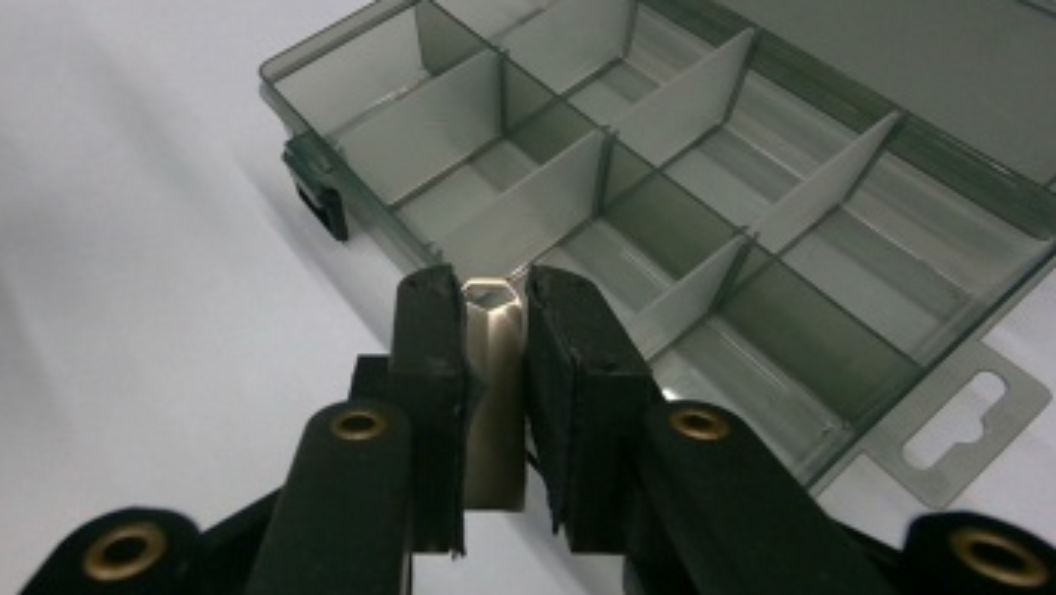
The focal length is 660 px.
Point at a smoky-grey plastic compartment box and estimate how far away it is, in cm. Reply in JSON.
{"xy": [547, 114], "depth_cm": 21.0}
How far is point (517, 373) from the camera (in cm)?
8.9
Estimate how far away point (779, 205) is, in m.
0.170
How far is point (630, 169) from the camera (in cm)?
19.0
